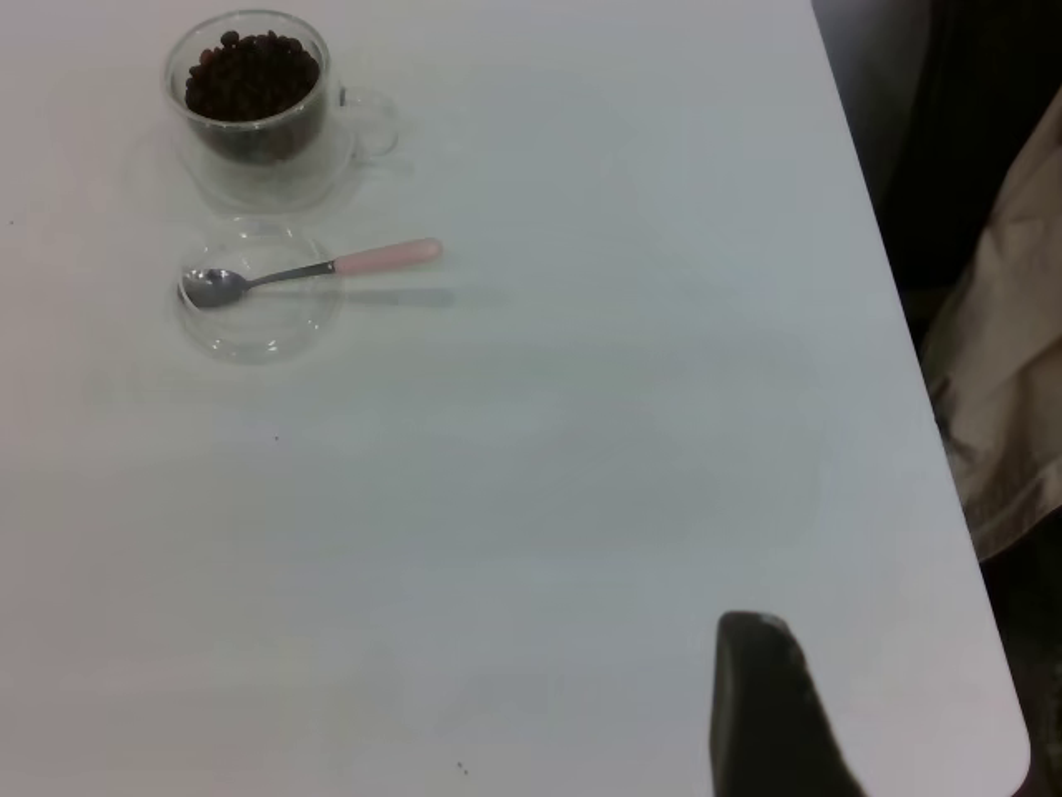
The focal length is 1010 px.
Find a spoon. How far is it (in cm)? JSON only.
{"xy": [211, 289], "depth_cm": 55.3}
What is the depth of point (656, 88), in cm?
63.5
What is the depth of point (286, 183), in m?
0.584
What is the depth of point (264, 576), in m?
0.479
